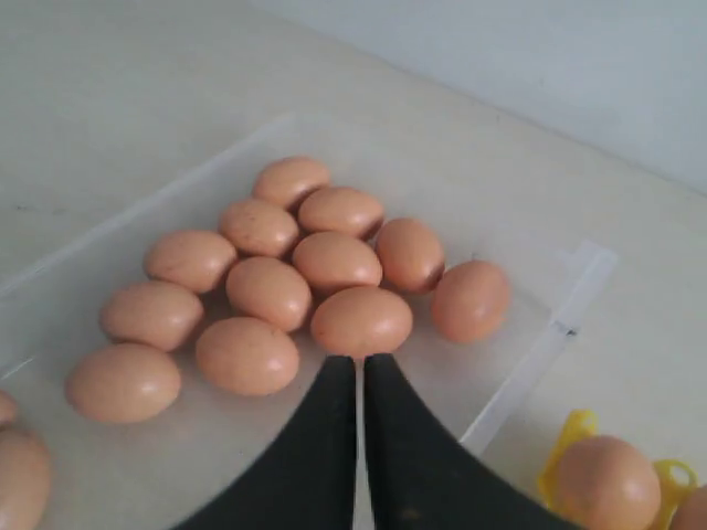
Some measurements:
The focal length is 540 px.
If the robot turned its wrist camera as little as possible so that the brown egg at (x=246, y=356) ended up dead centre, would it turn left or right?
Left
Is a small rightward camera yaw a good way to centre the bright yellow lattice tray at (x=572, y=427)?
Yes
